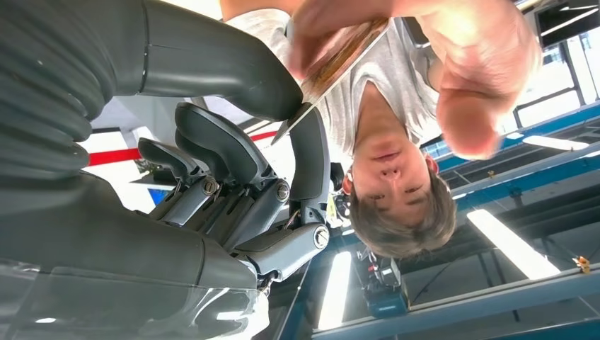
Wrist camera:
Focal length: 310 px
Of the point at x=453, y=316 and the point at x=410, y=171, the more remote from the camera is the point at x=453, y=316.
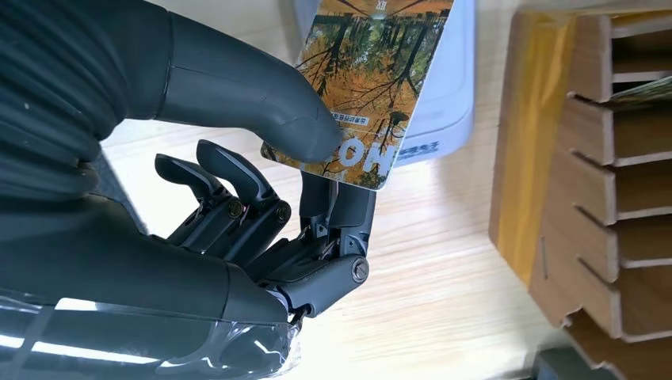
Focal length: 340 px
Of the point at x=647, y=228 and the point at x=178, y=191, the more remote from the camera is the point at x=178, y=191.
